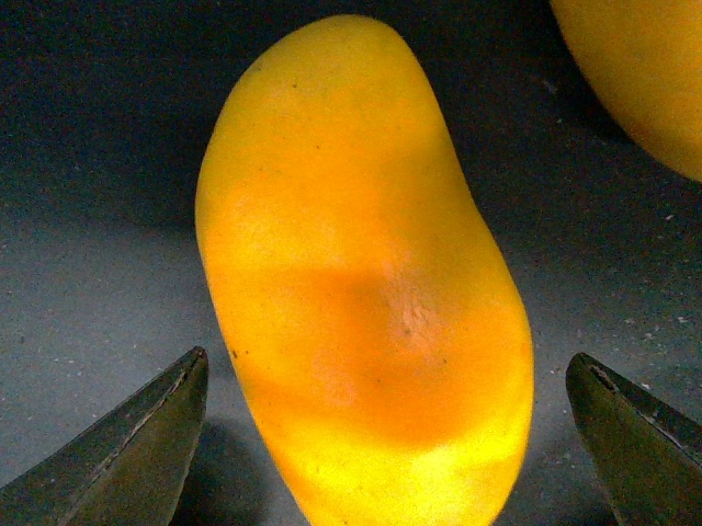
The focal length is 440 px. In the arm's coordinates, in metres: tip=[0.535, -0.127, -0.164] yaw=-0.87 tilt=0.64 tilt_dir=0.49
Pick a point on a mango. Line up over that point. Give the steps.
Mango: pixel (361, 274)
Going straight down, the gripper lands at: (385, 365)
Error right in the picture ~ -0.011 m
Error up in the picture ~ 0.018 m
Picture right, in the arm's axes = (cos(yaw), sin(yaw)) = (cos(-0.87), sin(-0.87)) = (0.645, -0.764)
Picture up, in the arm's axes = (-sin(yaw), cos(yaw)) = (0.764, 0.645)
Move = error right * picture right + error up * picture up = -0.011 * (0.645, -0.764) + 0.018 * (0.764, 0.645) = (0.007, 0.020) m
Target = tip + move = (0.535, -0.127) + (0.007, 0.020) = (0.542, -0.107) m
Distance to move = sqrt(0.007**2 + 0.020**2) = 0.021 m
Lined up before moving (within 0.02 m)? 0.021 >= 0.02, so no
